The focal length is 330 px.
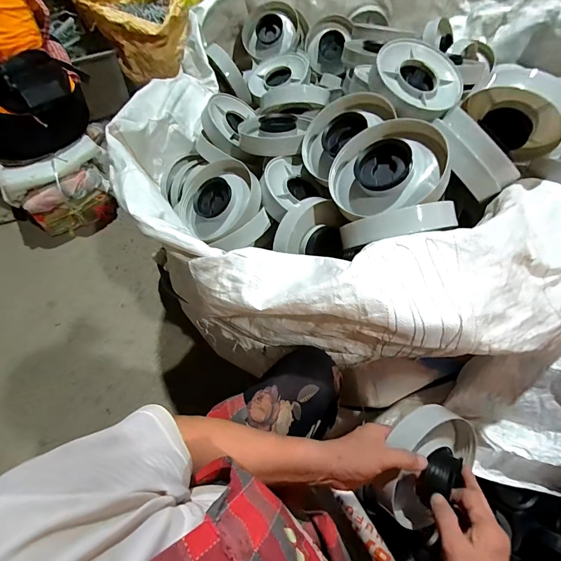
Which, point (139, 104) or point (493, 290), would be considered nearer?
point (493, 290)

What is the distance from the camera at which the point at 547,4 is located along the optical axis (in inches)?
39.77

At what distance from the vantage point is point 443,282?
16.36 inches

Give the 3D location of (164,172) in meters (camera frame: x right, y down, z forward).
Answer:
(-0.266, -0.245, 0.741)

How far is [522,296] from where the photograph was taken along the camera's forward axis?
454mm

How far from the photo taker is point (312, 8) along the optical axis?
3.533 ft

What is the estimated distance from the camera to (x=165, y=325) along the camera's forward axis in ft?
3.340

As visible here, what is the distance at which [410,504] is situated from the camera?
48.2cm

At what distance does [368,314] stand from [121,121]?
0.569 metres

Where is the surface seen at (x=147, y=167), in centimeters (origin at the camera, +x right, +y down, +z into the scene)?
(-29.0, -24.3, 70.1)

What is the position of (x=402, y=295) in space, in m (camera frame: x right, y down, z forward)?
(0.139, 0.018, 0.401)

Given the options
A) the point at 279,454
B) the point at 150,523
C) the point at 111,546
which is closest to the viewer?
the point at 111,546

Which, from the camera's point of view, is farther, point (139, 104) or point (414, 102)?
point (139, 104)

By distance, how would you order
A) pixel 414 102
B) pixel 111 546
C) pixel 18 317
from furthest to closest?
1. pixel 18 317
2. pixel 414 102
3. pixel 111 546

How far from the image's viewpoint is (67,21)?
5.626 ft

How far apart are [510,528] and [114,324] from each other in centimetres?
105.9

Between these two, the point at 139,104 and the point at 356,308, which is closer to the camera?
the point at 356,308

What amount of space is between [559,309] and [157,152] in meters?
0.752

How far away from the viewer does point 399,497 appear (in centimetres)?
49.4

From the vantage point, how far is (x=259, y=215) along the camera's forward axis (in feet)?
1.845

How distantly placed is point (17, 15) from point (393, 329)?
1.380 metres

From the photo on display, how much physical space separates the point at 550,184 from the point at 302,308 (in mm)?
488

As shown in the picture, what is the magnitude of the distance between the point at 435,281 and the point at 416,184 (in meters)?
0.148
